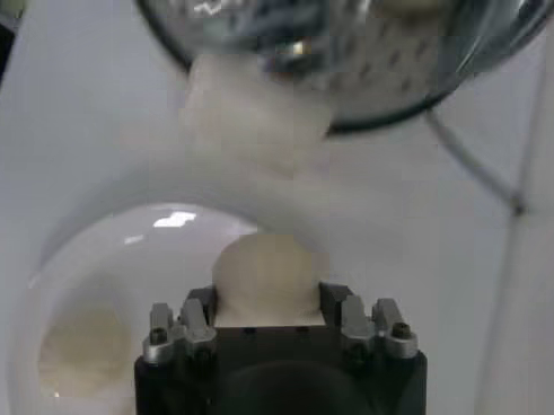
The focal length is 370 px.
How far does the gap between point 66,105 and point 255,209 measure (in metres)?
0.231

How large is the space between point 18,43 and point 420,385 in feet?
1.563

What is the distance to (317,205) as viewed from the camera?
0.417 m

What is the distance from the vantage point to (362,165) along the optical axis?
428 millimetres

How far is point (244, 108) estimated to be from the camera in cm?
21.2

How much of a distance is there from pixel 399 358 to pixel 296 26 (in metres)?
0.230

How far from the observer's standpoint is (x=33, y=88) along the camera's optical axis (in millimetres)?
383

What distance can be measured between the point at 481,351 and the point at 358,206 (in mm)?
217

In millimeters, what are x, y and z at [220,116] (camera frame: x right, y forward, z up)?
(-33, 213, 52)

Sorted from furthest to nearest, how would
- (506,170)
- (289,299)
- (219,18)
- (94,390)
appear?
(506,170), (94,390), (219,18), (289,299)

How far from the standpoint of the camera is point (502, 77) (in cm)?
46.1

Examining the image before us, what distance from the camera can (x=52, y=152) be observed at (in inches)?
15.02

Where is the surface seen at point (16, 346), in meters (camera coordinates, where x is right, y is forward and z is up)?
(-0.249, 0.338, -0.133)

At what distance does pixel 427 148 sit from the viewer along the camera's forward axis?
0.440m

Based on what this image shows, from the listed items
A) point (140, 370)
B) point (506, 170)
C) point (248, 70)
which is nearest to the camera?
point (140, 370)

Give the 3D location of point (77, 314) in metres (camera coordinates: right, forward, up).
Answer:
(-0.203, 0.364, -0.108)

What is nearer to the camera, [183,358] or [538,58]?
[183,358]

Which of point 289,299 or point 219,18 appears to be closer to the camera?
point 289,299

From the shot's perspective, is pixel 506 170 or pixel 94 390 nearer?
pixel 94 390

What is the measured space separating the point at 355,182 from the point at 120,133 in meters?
0.265

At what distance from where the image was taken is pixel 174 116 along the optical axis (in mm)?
403

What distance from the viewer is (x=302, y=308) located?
9.18 inches

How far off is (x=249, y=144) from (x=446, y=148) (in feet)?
1.025
